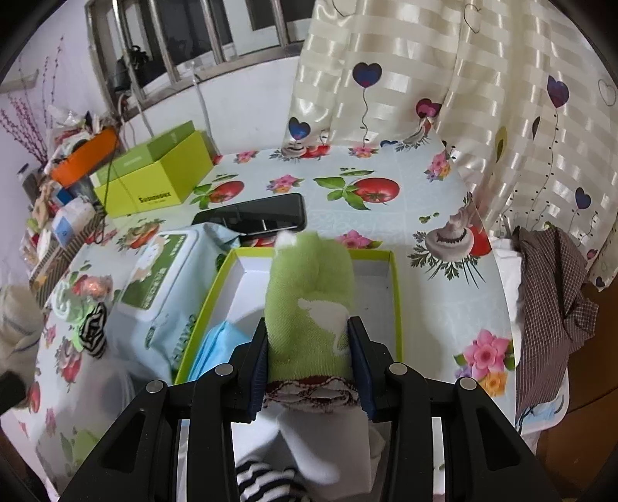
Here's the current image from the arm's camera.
If the camera were focused on the fuzzy green sock @ x=309, y=293, would switching to the phone mean focusing nearer?
Answer: No
If a hand at the photo's centre reaches for the yellow-green box @ x=164, y=184, does it go right or left?
Answer: Left
